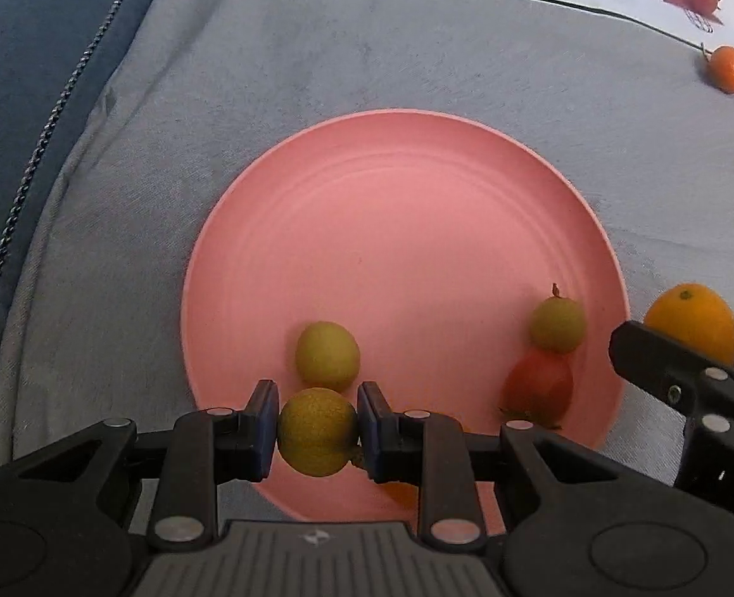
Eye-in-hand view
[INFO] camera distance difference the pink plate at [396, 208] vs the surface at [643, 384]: 9.2 centimeters.
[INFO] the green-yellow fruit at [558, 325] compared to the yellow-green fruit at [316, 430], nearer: The yellow-green fruit.
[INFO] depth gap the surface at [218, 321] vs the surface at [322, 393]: 6.1 centimeters.
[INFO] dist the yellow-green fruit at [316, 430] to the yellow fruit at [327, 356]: 6.3 centimeters.
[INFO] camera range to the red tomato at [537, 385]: 18.6 centimeters.
